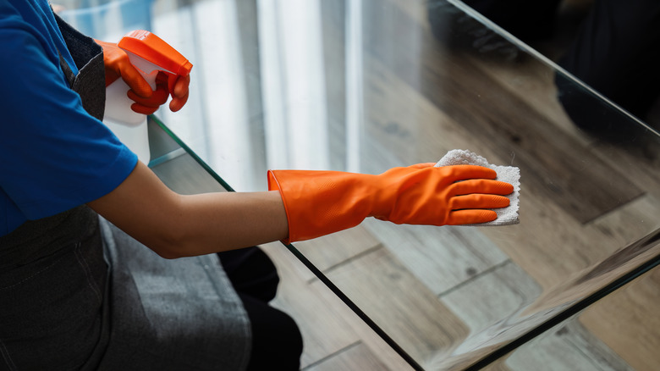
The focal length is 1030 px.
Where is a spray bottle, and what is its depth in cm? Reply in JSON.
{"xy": [149, 69], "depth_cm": 138.7}
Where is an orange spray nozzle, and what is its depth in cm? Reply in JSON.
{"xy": [156, 52], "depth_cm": 137.1}
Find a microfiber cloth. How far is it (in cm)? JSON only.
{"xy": [502, 176], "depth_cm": 132.7}
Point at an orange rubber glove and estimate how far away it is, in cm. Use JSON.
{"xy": [387, 196], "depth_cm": 127.1}
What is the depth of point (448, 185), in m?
1.299
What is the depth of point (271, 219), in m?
1.209
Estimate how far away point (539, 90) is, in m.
1.556
